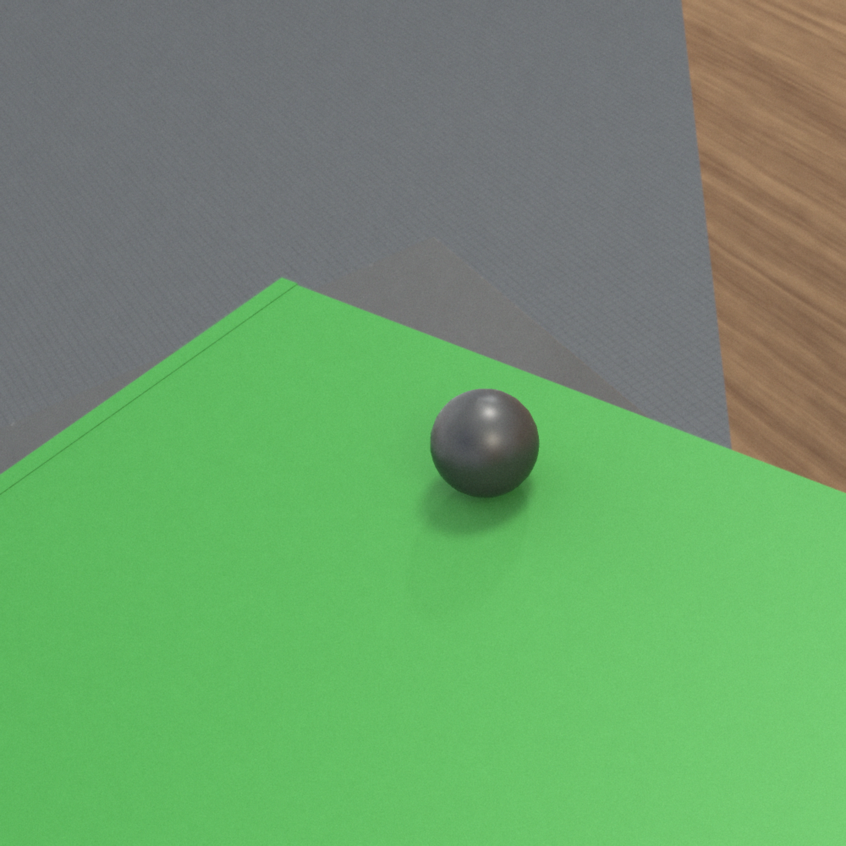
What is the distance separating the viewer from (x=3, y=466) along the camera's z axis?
1116 mm

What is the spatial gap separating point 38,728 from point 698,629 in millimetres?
224

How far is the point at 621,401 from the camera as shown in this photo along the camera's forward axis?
1042 mm

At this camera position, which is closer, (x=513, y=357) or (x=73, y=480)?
(x=73, y=480)

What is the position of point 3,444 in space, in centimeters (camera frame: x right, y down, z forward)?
(-27.8, 1.4, 113.6)

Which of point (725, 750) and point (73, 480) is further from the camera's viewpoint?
point (73, 480)

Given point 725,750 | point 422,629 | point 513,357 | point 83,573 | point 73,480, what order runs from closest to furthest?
point 725,750 → point 422,629 → point 83,573 → point 73,480 → point 513,357

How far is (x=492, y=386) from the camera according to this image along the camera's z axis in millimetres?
685

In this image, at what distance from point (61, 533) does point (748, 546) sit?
0.263 m

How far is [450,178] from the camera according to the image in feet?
9.955

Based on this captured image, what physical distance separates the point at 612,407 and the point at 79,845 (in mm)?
258

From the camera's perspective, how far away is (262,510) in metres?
0.651

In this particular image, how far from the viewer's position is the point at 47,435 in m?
1.135

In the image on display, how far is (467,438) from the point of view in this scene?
0.606 m

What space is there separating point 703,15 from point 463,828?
858 mm

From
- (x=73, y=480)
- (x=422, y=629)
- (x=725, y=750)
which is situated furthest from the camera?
(x=73, y=480)

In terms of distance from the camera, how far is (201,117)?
343.3 centimetres

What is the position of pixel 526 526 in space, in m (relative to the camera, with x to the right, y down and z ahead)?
(0.037, 0.037, 0.614)

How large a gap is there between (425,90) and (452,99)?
0.077 meters

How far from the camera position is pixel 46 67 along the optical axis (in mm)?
3789

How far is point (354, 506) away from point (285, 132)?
8.987 ft

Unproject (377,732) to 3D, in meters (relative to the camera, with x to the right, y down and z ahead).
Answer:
(-0.014, 0.099, 0.549)

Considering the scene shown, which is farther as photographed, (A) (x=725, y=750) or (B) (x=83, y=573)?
(B) (x=83, y=573)
